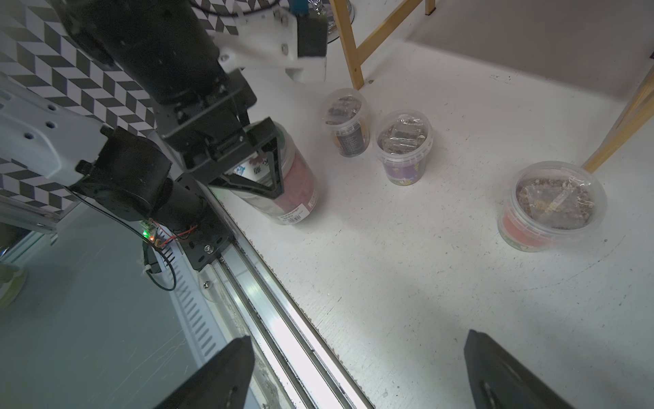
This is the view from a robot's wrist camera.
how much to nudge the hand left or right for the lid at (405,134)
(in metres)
Right by 0.068 meters.
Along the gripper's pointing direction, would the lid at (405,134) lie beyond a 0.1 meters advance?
Yes.
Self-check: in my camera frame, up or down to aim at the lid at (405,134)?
Up.
